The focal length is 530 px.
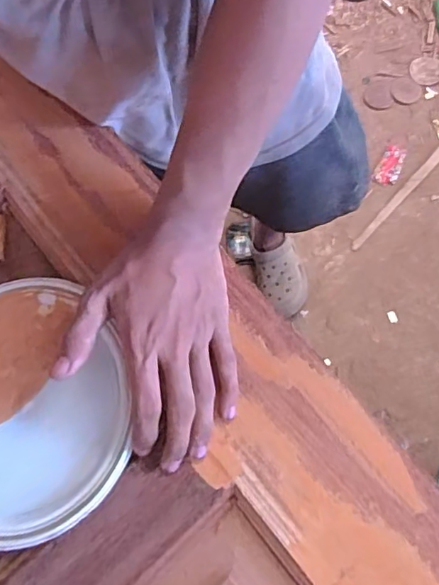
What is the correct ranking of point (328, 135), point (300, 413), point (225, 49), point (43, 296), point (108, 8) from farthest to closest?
point (328, 135)
point (43, 296)
point (300, 413)
point (108, 8)
point (225, 49)

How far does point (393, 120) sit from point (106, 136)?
1152 mm

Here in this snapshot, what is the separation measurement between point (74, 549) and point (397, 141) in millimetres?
1261

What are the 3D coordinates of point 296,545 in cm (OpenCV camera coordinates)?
(5.3, 16.1, 37.2)

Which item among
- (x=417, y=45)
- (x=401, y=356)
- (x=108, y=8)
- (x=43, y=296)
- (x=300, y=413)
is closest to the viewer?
(x=108, y=8)

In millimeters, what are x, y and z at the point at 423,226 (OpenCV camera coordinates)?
(518, -169, 1281)

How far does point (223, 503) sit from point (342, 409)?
10.3 centimetres

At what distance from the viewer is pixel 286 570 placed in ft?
1.257

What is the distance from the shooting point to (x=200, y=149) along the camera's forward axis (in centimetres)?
33.6

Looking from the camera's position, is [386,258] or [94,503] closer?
[94,503]

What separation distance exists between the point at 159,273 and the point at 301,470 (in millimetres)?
167

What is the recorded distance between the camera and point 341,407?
0.385 m

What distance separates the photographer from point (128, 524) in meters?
0.394

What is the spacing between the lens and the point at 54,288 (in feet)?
1.408

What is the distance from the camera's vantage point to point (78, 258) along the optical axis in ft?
1.439

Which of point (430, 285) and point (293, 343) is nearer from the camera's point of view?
point (293, 343)

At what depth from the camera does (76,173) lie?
458 millimetres

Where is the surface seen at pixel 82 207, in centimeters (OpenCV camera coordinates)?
(-11.1, -7.3, 44.8)

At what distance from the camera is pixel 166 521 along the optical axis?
391 millimetres

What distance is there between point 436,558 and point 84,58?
41.6cm

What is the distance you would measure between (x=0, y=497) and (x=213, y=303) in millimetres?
197

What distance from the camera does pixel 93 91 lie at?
402 mm

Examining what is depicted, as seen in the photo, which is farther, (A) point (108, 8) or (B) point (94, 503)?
(B) point (94, 503)
